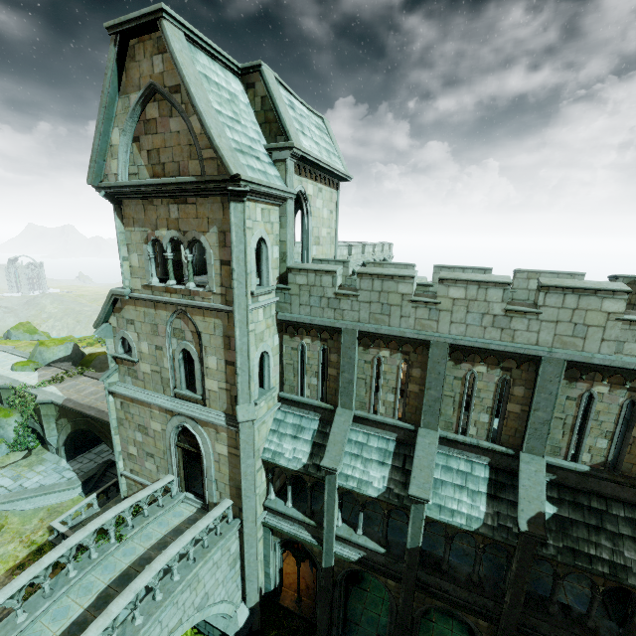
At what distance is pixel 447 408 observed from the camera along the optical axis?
11344 mm

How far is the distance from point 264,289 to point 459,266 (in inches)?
315

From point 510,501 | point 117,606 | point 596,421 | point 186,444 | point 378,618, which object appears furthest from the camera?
point 378,618

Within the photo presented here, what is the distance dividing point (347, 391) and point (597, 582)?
9242 mm

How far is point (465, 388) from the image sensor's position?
10898 millimetres

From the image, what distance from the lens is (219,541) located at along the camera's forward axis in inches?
469

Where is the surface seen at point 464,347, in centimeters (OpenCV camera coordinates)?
(487, 97, 1057)

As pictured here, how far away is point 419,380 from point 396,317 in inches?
97.9

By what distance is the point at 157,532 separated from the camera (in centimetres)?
1242

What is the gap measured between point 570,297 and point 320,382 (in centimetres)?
885

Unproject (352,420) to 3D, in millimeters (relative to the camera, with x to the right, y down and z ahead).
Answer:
(1400, 4200, 12984)

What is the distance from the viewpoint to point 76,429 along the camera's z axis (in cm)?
2148

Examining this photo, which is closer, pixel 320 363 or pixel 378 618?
pixel 320 363

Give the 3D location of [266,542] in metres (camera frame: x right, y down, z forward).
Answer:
(-2.34, 10.27, 14.57)

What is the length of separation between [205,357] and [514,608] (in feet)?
44.0

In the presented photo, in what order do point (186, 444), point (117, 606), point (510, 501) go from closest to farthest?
point (117, 606)
point (510, 501)
point (186, 444)

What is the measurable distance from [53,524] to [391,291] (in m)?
21.6

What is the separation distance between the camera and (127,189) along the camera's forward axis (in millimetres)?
11367

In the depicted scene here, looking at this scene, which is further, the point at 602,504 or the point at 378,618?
the point at 378,618

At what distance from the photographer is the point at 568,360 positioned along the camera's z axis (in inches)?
369

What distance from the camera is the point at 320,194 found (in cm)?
1577

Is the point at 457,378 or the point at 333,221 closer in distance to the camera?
the point at 457,378

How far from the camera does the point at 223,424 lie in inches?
475
